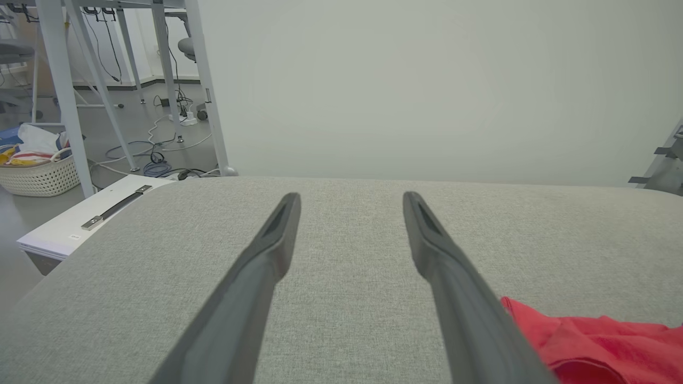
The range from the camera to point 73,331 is 21.9 centimetres.
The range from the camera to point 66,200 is 92.5 centimetres.
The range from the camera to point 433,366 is 20.4 centimetres.
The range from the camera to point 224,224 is 34.6 centimetres.
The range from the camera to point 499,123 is 62.8 centimetres.
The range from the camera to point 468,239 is 32.6 centimetres.
